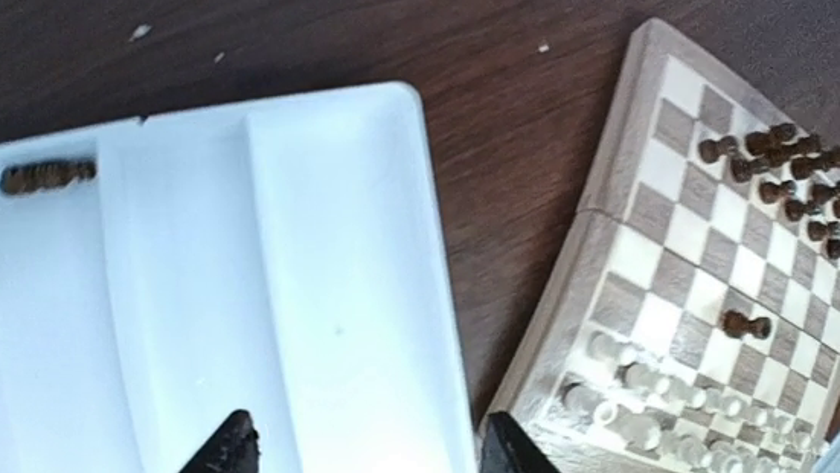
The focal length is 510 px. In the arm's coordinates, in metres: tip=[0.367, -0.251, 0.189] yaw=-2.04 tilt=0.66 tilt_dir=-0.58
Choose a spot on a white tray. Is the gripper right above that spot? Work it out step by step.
White tray: pixel (249, 261)
Spot straight below the gripper: (343, 345)
Gap right in the image ≈ -0.050 m
Gap up in the image ≈ 0.044 m
Image right, in the arm's axes = (cos(yaw), sin(yaw)) = (cos(-2.04), sin(-2.04)) = (-0.452, -0.892)
Image up, in the arm's axes = (-sin(yaw), cos(yaw)) = (0.892, -0.452)
Move = gap right · image right + gap up · image up = -0.050 · (-0.452, -0.892) + 0.044 · (0.892, -0.452) = (0.062, 0.025) m
New position = tip + move = (0.367, -0.251) + (0.062, 0.025) = (0.429, -0.226) m
Distance to move = √(0.062² + 0.025²) = 0.067 m
Lined up (within 0.02 m)? 0.067 ≥ 0.02, so no
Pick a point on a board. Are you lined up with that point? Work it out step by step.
Board: pixel (673, 246)
Spot straight below the gripper: (343, 345)
Gap right in the image ≈ 0.192 m
Gap up in the image ≈ 0.048 m
Image right, in the arm's axes = (cos(yaw), sin(yaw)) = (cos(-2.04), sin(-2.04)) = (-0.452, -0.892)
Image up, in the arm's axes = (-sin(yaw), cos(yaw)) = (0.892, -0.452)
Move = gap right · image right + gap up · image up = 0.192 · (-0.452, -0.892) + 0.048 · (0.892, -0.452) = (-0.044, -0.193) m
New position = tip + move = (0.367, -0.251) + (-0.044, -0.193) = (0.323, -0.444) m
Distance to move = √((-0.044)² + (-0.193)²) = 0.198 m
Lined up (within 0.02 m)? 0.198 ≥ 0.02, so no
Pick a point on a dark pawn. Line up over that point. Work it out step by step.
Dark pawn: pixel (773, 193)
Spot straight below the gripper: (343, 345)
Gap right in the image ≈ 0.288 m
Gap up in the image ≈ 0.079 m
Image right, in the arm's axes = (cos(yaw), sin(yaw)) = (cos(-2.04), sin(-2.04)) = (-0.452, -0.892)
Image up, in the arm's axes = (-sin(yaw), cos(yaw)) = (0.892, -0.452)
Move = gap right · image right + gap up · image up = 0.288 · (-0.452, -0.892) + 0.079 · (0.892, -0.452) = (-0.060, -0.293) m
New position = tip + move = (0.367, -0.251) + (-0.060, -0.293) = (0.307, -0.544) m
Distance to move = √((-0.060)² + (-0.293)²) = 0.299 m
Lined up already (within 0.02 m)? 0.299 ≥ 0.02, so no
